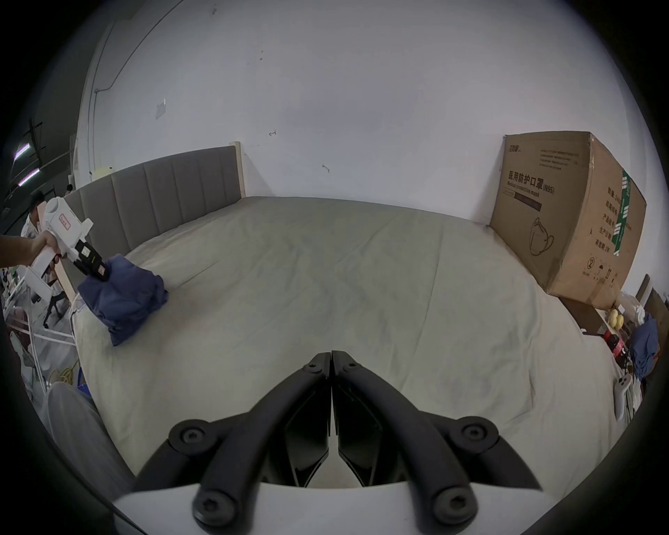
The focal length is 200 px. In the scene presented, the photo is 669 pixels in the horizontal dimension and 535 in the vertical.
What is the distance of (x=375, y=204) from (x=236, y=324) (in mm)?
856

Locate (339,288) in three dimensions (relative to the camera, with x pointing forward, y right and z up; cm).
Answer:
(38.7, 0.9, -4.1)

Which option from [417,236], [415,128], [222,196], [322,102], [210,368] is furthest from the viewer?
[222,196]

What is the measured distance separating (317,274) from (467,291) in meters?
0.337

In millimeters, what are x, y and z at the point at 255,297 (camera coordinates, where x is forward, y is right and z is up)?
(360, -153, -56)

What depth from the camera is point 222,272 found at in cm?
42.7

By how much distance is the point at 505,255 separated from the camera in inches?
21.37

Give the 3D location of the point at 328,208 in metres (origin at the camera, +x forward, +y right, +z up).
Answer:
(0.881, -0.031, 0.275)

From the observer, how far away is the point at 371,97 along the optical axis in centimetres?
72.8

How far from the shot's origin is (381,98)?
0.717 m

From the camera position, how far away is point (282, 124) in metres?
0.918

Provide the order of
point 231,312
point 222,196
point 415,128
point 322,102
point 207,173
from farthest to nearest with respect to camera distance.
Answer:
point 222,196, point 207,173, point 322,102, point 415,128, point 231,312

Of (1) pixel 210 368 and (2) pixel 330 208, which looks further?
(2) pixel 330 208

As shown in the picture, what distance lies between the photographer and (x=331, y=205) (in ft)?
3.012

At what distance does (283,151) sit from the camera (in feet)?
3.308

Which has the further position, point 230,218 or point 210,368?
point 230,218

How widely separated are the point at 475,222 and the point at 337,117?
0.896 m

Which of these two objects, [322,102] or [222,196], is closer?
[322,102]

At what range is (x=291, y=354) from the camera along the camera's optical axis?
0.259 meters

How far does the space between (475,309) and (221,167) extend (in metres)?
1.324

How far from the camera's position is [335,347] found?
0.272m

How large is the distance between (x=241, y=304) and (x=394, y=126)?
3.251ft

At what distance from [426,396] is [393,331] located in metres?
0.118
